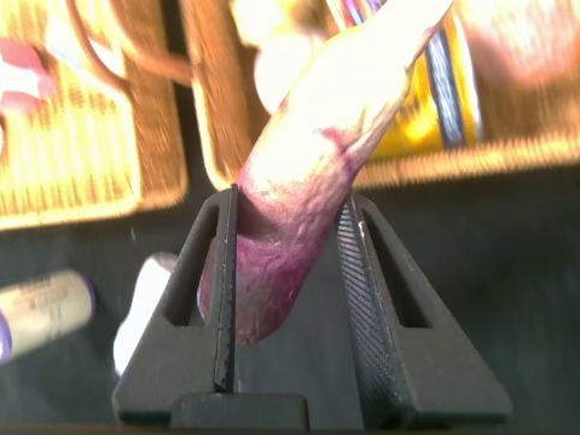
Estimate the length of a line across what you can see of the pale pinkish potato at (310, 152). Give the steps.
Real size ~ 3.0 cm
Endpoints: (266, 129), (354, 176)
Size in the image = sqrt((354 - 266)**2 + (176 - 129)**2) = 100 px
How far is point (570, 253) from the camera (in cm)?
25.5
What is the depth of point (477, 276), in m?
0.282
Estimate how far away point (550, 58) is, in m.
0.204
